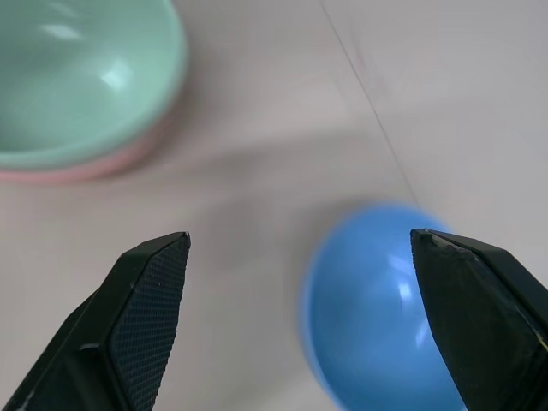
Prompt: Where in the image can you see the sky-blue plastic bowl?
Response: (377, 309)

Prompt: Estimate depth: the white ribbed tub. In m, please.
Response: not in view

